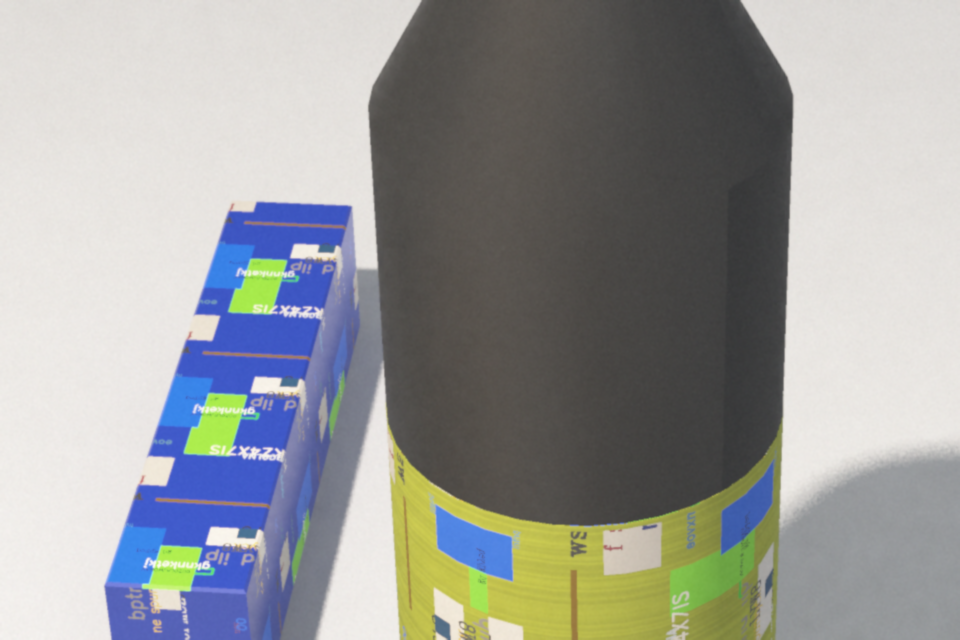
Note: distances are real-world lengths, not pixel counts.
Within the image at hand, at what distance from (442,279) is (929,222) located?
1.364 feet

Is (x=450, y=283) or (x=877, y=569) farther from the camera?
(x=877, y=569)

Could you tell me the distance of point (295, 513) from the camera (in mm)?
870

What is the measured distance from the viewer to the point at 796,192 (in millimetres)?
1027

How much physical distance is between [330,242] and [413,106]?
0.312 metres

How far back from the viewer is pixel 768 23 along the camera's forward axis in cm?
111.6

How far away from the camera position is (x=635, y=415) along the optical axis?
0.633 metres

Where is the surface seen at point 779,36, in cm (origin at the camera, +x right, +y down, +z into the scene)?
(10.7, -10.2, 110.9)

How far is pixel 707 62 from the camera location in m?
0.609

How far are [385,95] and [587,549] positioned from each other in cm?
10.6

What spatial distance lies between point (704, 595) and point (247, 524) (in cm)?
18.8

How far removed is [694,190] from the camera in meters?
0.608

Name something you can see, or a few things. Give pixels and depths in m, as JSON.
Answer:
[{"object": "box", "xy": [242, 432], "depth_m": 0.855}]

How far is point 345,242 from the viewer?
936 mm

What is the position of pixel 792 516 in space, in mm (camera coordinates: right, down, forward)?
(90, 57, 891)

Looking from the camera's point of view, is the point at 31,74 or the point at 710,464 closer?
the point at 710,464

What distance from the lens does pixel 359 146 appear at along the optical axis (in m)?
1.058
